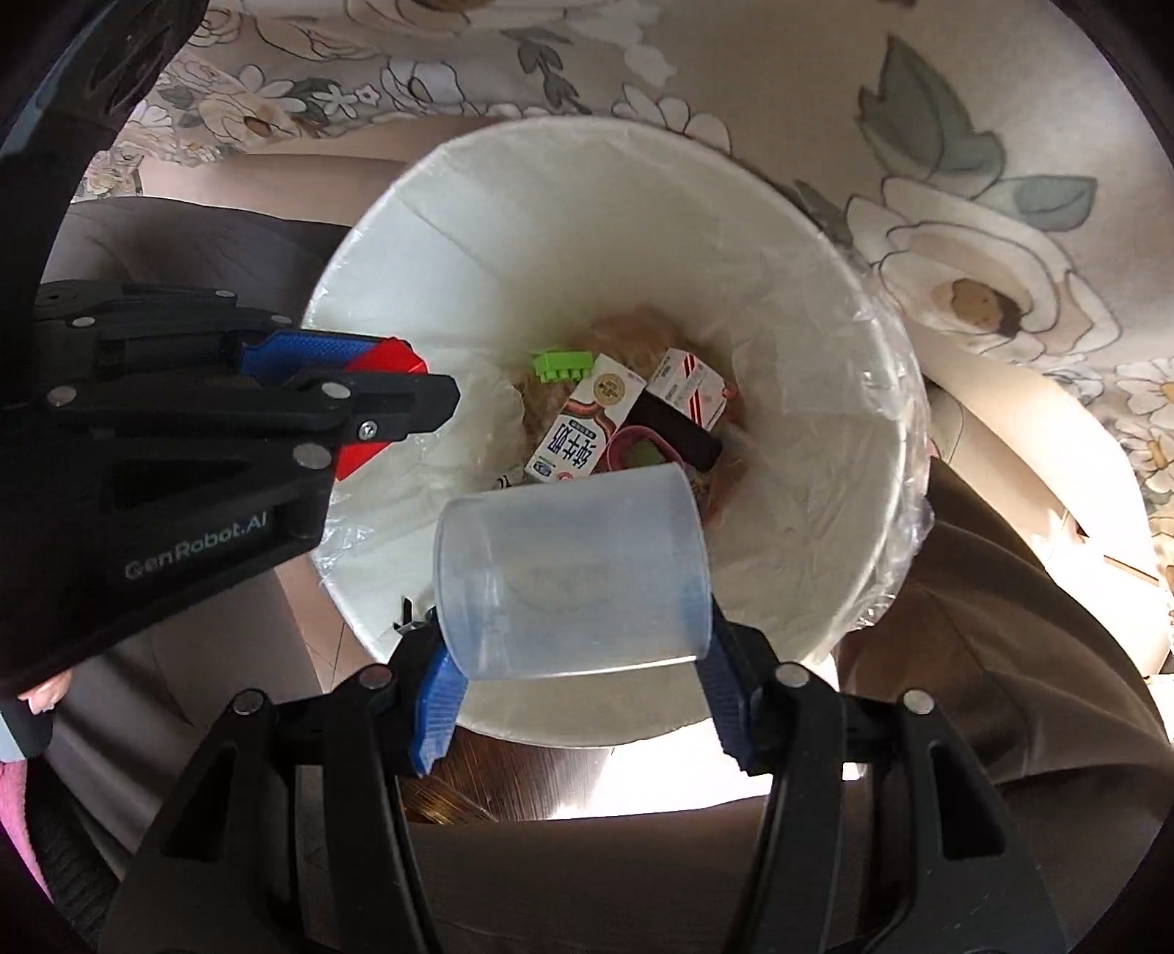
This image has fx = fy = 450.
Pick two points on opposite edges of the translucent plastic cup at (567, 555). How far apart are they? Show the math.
True size ≈ 4.3 cm
Opposite edges: (556, 482), (586, 674)
Size in the image = √((586 − 556)² + (674 − 482)²) = 194 px
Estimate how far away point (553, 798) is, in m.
0.275
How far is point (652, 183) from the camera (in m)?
0.144
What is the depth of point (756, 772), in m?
0.063
